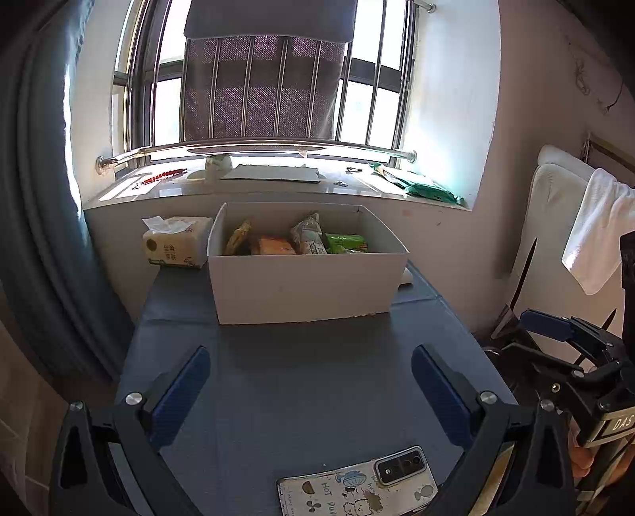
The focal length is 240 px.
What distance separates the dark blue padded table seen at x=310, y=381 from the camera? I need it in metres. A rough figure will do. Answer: 0.29 metres
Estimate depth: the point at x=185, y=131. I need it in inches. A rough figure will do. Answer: 29 inches
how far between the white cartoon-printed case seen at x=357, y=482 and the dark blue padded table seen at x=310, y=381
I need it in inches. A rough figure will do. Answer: 6 inches
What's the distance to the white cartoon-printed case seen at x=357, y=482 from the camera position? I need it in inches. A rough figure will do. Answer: 7 inches
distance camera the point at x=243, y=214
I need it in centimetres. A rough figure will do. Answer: 45 centimetres
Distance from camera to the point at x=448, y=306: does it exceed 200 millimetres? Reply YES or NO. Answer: YES
